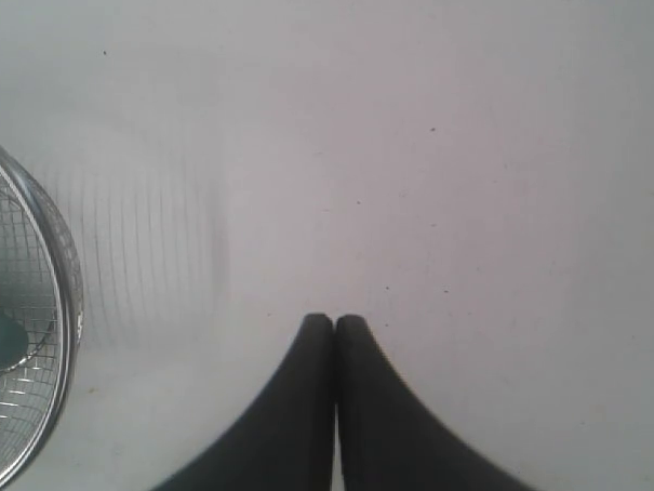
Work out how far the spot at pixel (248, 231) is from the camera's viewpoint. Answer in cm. 25.5 cm
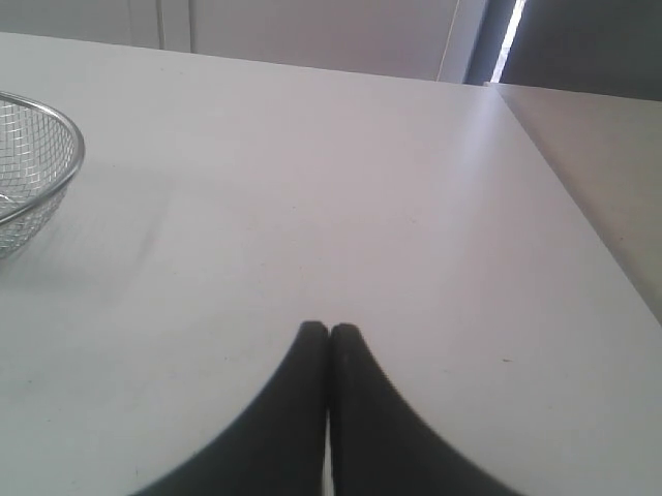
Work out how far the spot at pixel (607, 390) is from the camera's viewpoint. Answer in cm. 30.7 cm
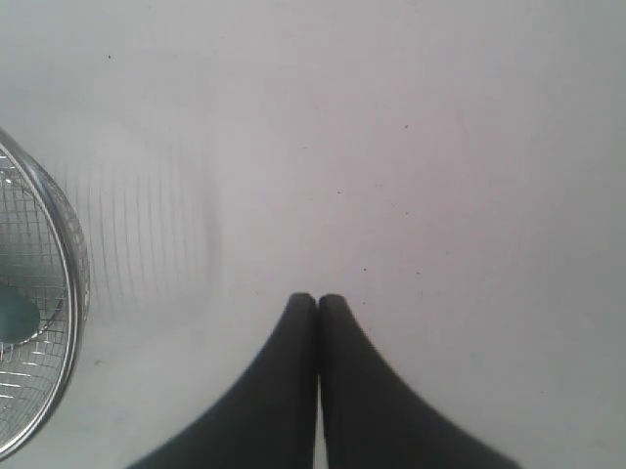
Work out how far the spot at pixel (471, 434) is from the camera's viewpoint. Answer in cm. 24.6 cm
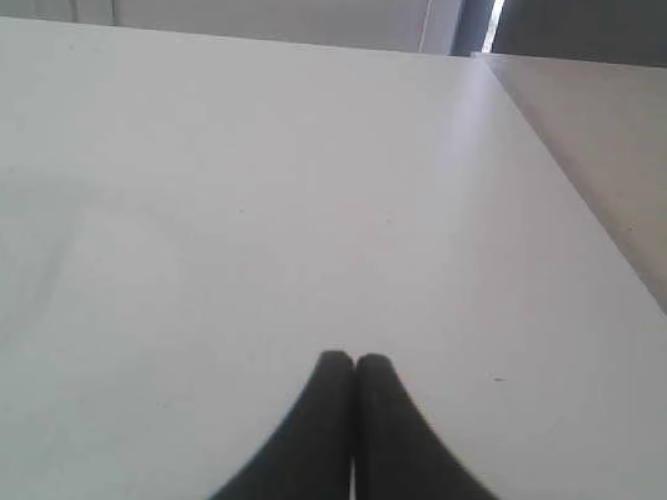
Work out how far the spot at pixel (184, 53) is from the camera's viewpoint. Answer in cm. 62.7 cm
